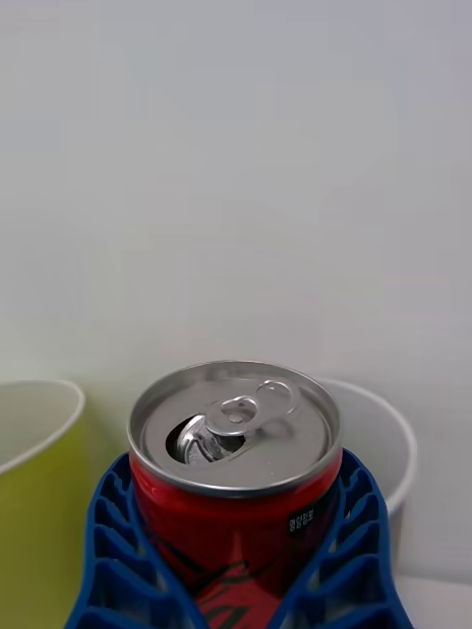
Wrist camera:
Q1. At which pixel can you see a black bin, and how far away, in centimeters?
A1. can't see any black bin

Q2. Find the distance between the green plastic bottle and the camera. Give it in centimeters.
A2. not found

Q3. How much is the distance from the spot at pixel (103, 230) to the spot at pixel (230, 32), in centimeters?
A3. 20.4

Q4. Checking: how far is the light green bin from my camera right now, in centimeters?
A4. 31.4

